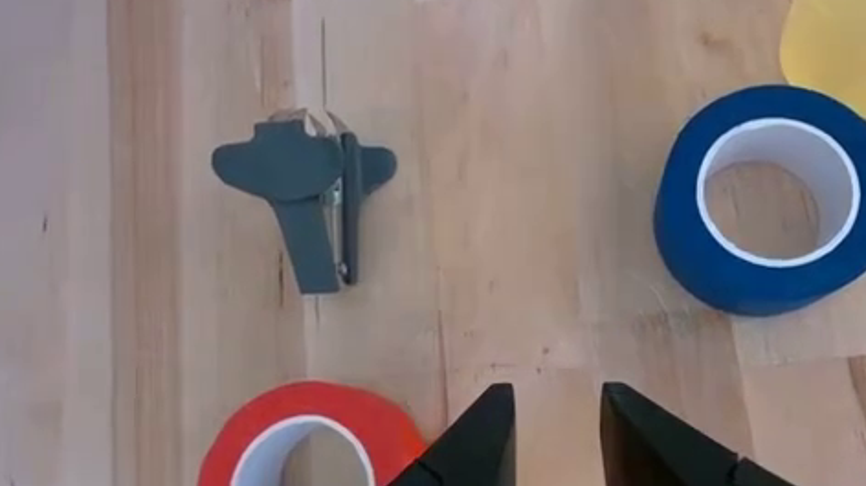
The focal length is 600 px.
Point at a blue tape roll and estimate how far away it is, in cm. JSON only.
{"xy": [780, 125], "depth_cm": 16.2}
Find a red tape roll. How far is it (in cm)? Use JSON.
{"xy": [303, 408], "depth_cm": 16.6}
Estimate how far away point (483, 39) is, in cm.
20.5
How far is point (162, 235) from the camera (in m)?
0.21
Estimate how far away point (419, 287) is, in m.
0.19
